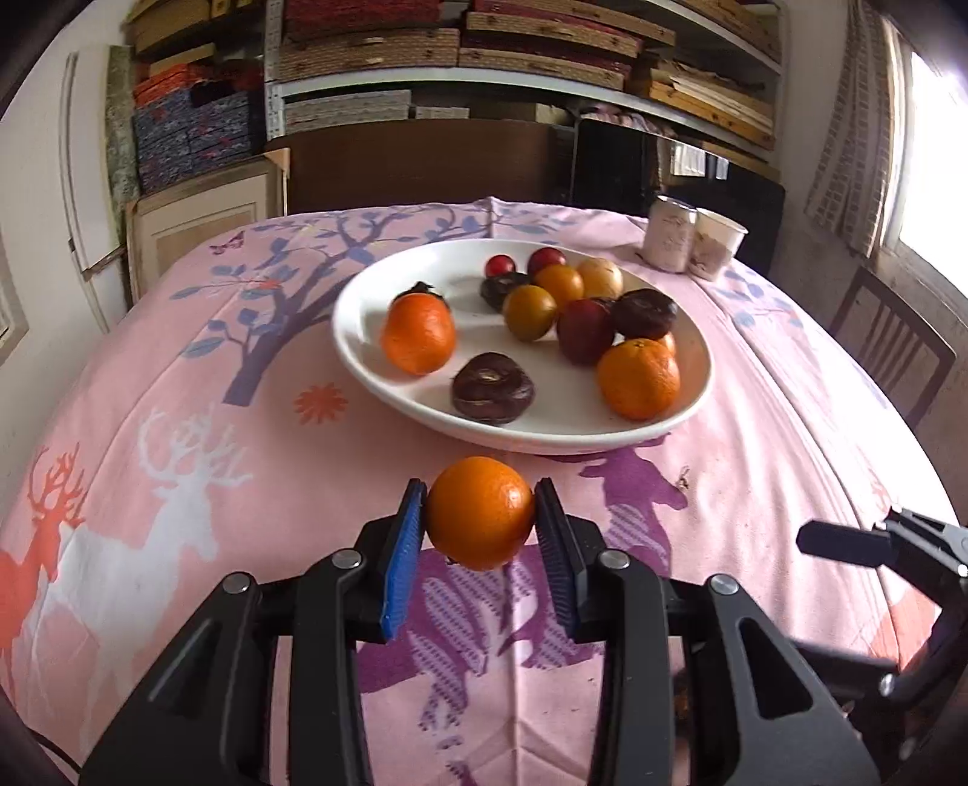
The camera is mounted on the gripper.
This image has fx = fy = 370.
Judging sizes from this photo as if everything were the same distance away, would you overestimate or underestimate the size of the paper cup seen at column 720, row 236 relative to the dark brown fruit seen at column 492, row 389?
Underestimate
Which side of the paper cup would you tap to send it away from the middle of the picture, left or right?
Left
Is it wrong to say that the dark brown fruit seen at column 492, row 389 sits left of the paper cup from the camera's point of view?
No
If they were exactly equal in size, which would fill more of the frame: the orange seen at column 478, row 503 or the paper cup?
The orange
